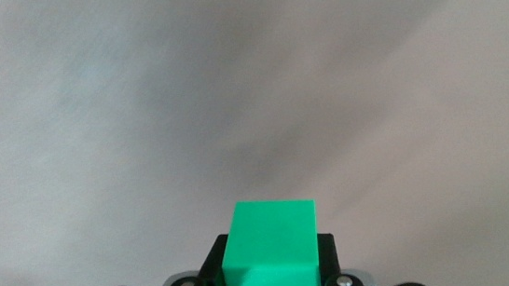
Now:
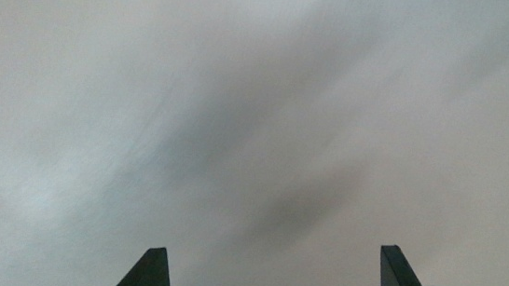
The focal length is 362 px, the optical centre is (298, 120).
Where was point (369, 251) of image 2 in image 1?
[266, 127]
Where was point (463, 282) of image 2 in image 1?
[376, 144]
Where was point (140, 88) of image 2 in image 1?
out of view
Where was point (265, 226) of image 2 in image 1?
[142, 116]
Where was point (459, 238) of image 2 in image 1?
[363, 99]
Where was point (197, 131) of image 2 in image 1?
[10, 14]
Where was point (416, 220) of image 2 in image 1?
[310, 85]
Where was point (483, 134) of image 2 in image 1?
out of view
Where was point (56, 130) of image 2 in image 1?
out of view
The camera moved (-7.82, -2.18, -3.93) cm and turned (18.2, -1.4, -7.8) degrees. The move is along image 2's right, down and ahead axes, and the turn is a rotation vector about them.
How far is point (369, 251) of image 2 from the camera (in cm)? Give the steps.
In image 1: (266, 127)
Lens distortion: small
Without the rotation = (266, 127) rotated by (-18.2, 1.4, 7.8) degrees = (265, 242)
Shift in x = 265 - 369 = -104 px
Pixels from centre = 265 - 298 = -33 px
Depth = (focal length * move right - pixels from centre * move ahead) / shift = (362 * (-7.82) - (-33) * (-3.93)) / (-104) = (-2830.84 - 129.69) / (-104) = -2960.53 / (-104) = 28.5 cm
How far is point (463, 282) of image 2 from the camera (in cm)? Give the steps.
In image 1: (376, 144)
Lens distortion: small
Without the rotation = (376, 144) rotated by (-18.2, 1.4, 7.8) degrees = (379, 279)
Shift in x = 379 - 463 = -84 px
Pixels from centre = 379 - 298 = 81 px
Depth = (focal length * move right - pixels from centre * move ahead) / shift = (362 * (-7.82) - 81 * (-3.93)) / (-84) = (-2830.84 - (-318.33)) / (-84) = -2512.51 / (-84) = 29.9 cm
